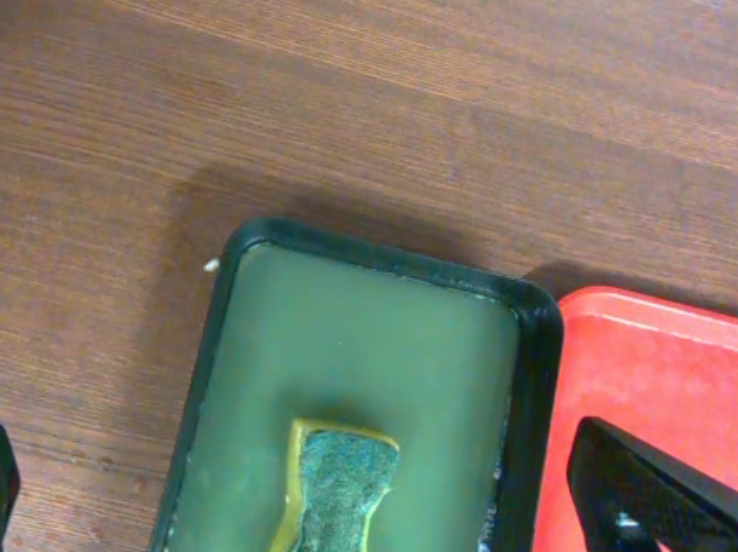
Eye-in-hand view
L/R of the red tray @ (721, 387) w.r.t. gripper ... right
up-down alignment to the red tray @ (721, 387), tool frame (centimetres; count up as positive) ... -15.7
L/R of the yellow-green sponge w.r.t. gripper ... right
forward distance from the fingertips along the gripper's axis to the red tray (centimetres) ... 20.6
